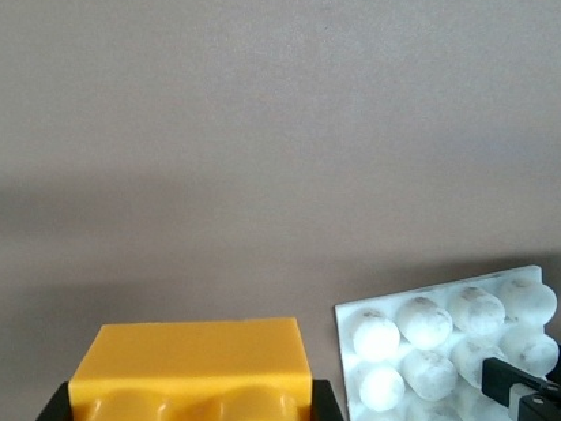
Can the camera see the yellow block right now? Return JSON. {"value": true}
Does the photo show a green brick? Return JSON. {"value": false}
